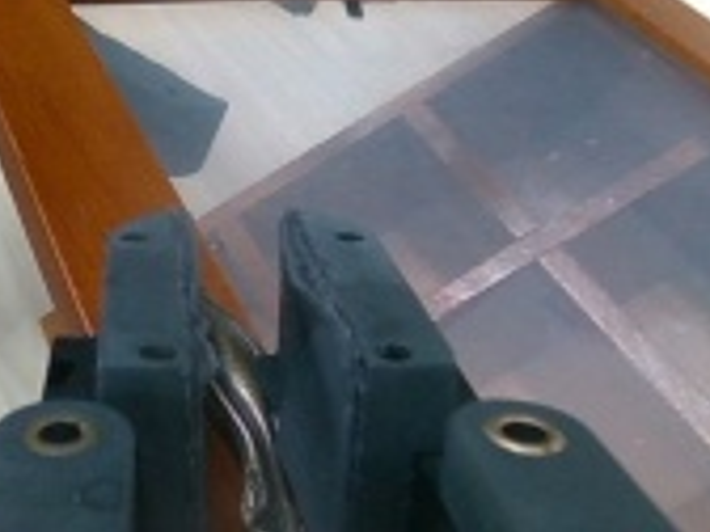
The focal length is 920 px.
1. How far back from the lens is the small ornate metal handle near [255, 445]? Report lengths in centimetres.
about 10 cm
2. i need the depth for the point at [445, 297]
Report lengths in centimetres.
about 18 cm
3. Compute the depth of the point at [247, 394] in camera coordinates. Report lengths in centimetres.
about 11 cm
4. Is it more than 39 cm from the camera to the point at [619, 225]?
nope
